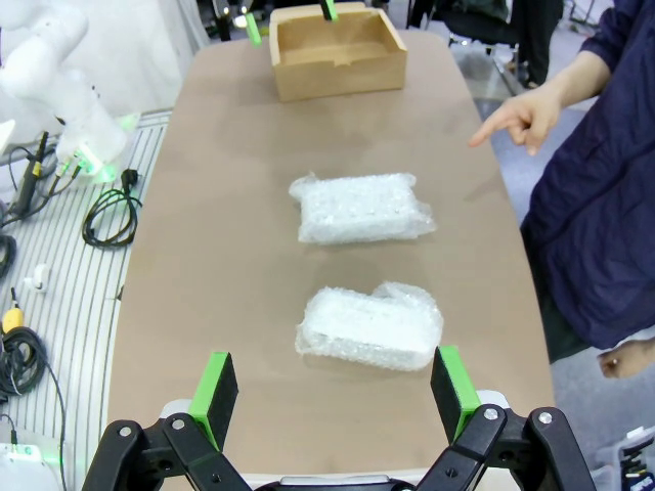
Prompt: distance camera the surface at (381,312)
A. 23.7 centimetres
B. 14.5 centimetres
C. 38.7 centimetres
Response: C

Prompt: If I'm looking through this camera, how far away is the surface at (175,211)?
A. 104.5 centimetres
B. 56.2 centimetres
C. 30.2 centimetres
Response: B

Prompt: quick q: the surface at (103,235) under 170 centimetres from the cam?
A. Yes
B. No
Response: A

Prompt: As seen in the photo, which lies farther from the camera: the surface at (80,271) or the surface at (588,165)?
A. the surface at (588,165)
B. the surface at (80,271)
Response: B

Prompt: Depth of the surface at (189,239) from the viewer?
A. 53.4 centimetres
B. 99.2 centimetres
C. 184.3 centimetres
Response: A

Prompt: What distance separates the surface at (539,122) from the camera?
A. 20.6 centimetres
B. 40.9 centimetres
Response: B

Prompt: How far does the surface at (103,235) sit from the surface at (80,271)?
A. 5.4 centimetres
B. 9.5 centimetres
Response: B

